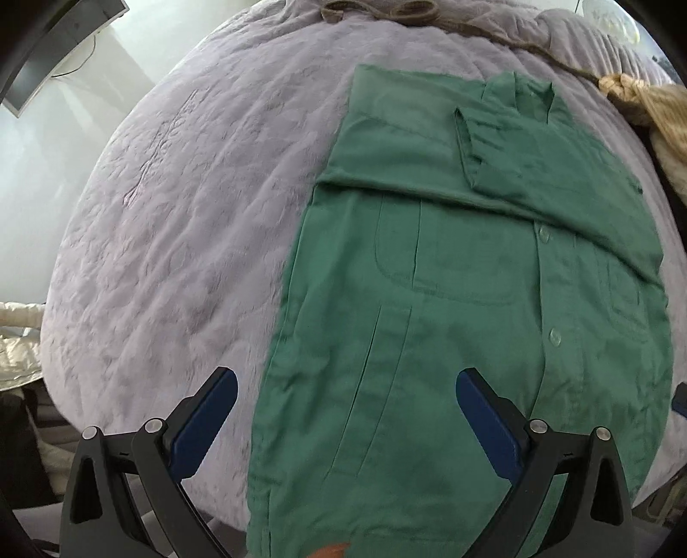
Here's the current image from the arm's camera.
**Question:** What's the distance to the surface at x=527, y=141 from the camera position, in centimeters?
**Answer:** 24.0

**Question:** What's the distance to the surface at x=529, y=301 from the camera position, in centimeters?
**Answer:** 19.9

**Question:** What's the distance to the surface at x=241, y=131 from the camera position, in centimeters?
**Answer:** 28.3

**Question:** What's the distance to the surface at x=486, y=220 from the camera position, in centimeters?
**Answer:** 22.6

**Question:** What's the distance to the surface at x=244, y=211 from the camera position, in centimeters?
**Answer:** 25.5

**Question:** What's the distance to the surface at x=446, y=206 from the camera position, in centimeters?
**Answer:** 23.2

